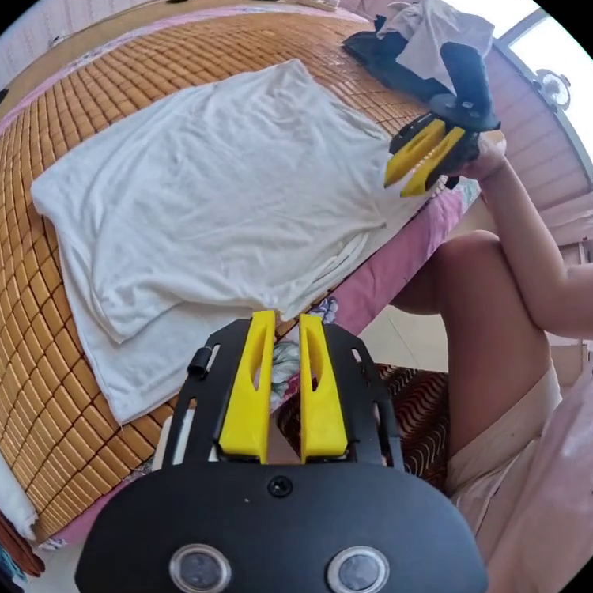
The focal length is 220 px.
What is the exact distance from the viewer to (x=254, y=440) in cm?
5.8

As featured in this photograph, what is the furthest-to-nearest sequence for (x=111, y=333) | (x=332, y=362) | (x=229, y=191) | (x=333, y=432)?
(x=229, y=191) → (x=111, y=333) → (x=332, y=362) → (x=333, y=432)

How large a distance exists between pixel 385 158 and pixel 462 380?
0.359 m

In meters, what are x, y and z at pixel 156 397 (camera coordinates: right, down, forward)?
(-0.128, 0.091, 0.167)

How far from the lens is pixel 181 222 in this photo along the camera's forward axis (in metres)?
0.199

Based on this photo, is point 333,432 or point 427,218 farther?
point 427,218

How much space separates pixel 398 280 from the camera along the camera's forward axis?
281 mm

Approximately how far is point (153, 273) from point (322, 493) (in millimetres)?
215

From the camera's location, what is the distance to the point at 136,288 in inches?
7.03

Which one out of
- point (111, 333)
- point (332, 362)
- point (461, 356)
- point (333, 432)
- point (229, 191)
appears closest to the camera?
point (333, 432)

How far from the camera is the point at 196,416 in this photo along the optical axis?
63 millimetres

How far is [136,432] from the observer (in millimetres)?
156

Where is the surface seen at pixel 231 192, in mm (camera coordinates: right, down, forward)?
(-68, -110, 216)

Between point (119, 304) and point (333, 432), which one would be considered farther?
point (119, 304)

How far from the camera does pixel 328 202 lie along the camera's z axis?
9.62 inches

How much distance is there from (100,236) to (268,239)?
18.3cm

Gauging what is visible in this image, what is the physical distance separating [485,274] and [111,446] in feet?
1.769

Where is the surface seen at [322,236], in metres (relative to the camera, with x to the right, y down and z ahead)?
(0.028, -0.064, 0.236)

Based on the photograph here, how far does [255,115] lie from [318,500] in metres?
0.362

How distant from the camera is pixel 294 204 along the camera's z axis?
0.762 feet

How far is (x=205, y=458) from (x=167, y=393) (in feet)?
0.510

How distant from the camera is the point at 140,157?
19.5 centimetres

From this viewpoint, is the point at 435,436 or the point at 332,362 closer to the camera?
the point at 332,362
